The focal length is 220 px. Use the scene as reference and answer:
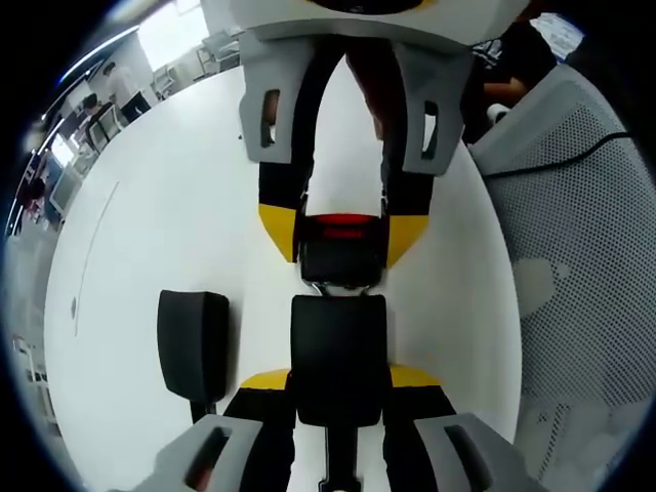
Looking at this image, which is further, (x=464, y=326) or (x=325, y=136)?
(x=325, y=136)

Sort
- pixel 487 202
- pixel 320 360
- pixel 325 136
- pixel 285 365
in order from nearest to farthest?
pixel 320 360, pixel 285 365, pixel 487 202, pixel 325 136

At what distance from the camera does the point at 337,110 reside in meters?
0.211

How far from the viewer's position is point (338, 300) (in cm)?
10.7

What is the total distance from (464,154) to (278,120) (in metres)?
0.196

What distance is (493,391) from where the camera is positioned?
105 millimetres

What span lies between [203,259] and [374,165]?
0.536 feet

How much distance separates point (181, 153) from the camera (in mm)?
208

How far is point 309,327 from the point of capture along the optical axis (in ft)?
0.339

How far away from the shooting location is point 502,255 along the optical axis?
140mm

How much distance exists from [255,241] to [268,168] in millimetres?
71

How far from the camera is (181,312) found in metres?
0.107

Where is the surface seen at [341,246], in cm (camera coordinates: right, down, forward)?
(0.2, -0.9, 12.3)

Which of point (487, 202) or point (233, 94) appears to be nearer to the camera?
point (487, 202)

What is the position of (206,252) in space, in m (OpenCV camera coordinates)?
(-0.106, -0.008, 0.152)

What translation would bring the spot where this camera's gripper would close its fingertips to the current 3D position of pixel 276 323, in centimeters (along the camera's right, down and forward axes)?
(-4.4, -1.9, 1.6)

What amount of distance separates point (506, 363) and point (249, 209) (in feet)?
0.767

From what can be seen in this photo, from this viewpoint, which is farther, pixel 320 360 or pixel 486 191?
pixel 486 191

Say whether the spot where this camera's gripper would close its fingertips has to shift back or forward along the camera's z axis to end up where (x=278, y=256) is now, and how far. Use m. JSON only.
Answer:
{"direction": "forward", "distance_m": 0.032}

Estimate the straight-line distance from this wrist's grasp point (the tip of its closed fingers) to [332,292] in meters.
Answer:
0.045

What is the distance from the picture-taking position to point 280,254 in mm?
148

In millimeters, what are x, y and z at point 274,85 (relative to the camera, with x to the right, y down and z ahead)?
(-27, -74, 65)

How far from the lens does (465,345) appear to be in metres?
0.120

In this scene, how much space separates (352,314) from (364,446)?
0.299 feet

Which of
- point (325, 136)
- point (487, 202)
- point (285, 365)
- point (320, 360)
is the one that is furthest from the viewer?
point (325, 136)

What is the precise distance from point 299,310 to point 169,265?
0.138 m

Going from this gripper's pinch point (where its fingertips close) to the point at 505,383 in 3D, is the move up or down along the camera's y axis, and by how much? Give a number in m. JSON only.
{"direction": "down", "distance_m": 0.031}
